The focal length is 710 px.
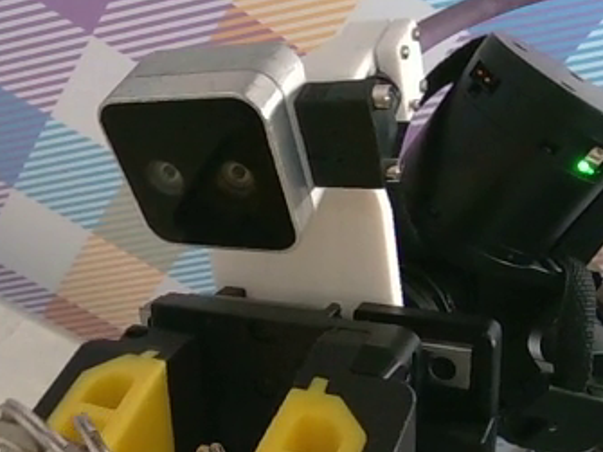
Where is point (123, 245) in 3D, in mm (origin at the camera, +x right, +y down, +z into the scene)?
(-181, 20, 703)

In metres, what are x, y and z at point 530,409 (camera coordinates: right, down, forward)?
(0.081, 0.066, 0.259)

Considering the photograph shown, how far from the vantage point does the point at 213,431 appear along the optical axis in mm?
182

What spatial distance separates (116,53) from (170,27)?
53 mm

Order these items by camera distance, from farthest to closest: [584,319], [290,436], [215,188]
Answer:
1. [584,319]
2. [215,188]
3. [290,436]

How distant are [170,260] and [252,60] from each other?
0.582 m

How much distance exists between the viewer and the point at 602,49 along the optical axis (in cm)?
63.1

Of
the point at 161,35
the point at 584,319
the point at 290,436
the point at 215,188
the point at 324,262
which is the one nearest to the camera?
the point at 290,436

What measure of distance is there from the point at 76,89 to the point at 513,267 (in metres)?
0.498

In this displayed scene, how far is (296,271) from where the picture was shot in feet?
0.606

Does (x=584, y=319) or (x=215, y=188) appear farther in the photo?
(x=584, y=319)

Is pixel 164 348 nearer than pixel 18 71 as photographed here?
Yes

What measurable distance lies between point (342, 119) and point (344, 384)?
0.054m

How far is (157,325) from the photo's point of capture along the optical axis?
18.4cm

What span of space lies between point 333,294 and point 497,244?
0.068 meters

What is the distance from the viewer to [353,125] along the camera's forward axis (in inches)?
5.79

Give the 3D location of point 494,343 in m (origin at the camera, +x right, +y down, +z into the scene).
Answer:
(0.044, 0.027, 0.167)

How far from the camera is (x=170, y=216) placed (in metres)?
0.169

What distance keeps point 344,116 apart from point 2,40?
21.66 inches

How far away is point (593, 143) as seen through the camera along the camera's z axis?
0.208 meters

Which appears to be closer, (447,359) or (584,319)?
(447,359)

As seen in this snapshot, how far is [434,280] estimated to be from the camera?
236 millimetres

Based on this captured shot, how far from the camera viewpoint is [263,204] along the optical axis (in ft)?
0.516
